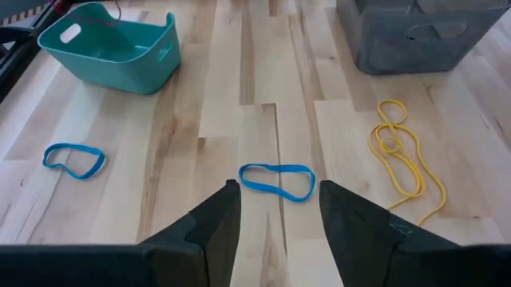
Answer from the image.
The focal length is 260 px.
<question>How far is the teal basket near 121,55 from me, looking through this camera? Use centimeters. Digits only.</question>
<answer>37.5</answer>
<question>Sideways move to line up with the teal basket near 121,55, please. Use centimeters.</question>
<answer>21.0 to the left</answer>
